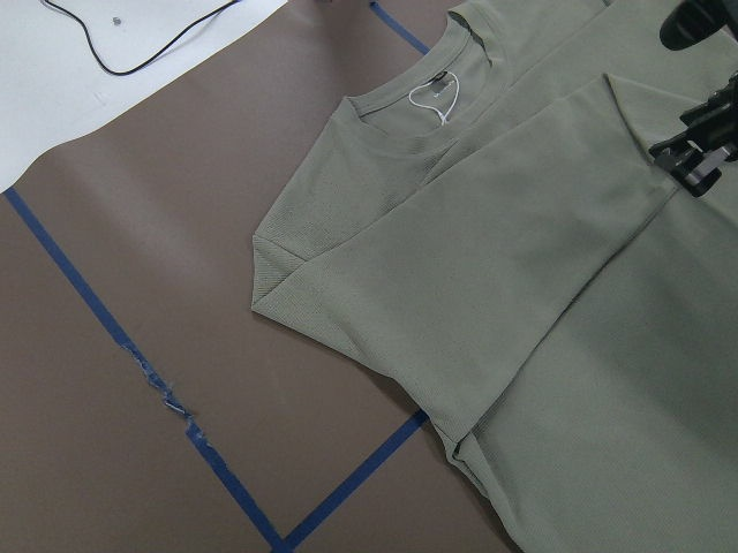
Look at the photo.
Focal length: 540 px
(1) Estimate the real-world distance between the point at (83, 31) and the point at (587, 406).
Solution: 74 cm.
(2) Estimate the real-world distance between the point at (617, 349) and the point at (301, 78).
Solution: 38 cm.
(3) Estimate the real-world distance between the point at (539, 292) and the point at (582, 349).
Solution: 6 cm.
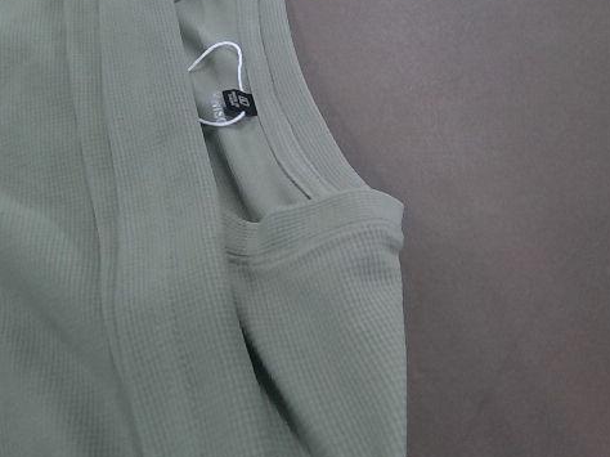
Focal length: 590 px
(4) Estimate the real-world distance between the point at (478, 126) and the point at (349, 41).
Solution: 8 cm.
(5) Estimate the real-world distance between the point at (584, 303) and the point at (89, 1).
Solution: 28 cm.
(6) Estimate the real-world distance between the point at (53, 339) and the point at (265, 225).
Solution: 9 cm.
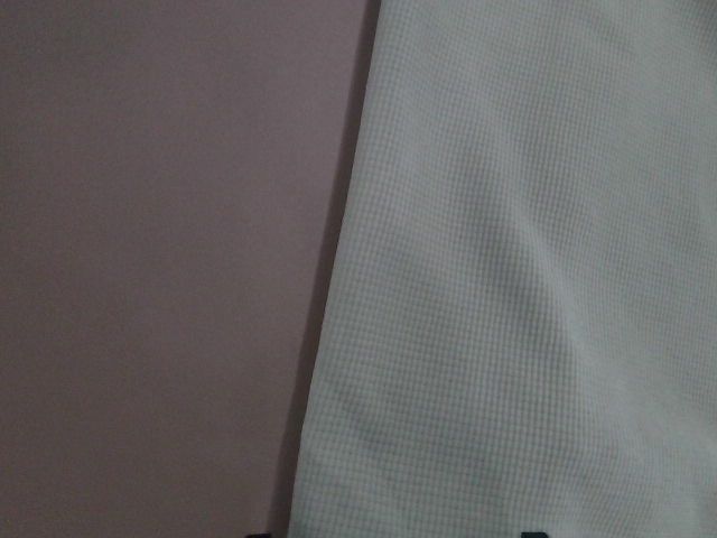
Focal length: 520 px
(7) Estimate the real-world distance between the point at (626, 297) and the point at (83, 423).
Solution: 19 cm.
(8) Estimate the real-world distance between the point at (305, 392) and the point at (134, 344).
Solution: 5 cm.
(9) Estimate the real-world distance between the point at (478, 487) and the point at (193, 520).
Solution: 9 cm.
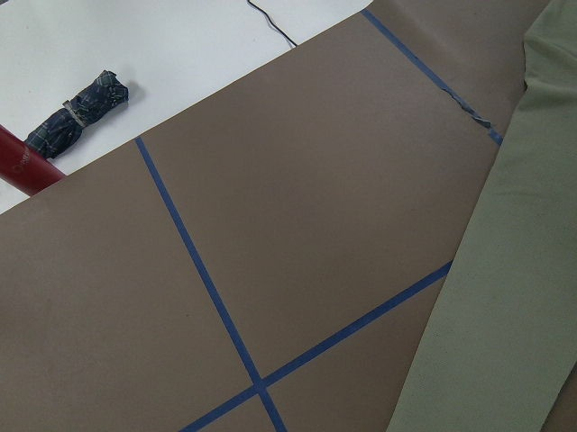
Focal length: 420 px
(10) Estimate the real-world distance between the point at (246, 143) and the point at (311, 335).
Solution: 28 cm.
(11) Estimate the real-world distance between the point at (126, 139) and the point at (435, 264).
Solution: 58 cm.
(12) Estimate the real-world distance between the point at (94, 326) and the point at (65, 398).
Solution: 8 cm.
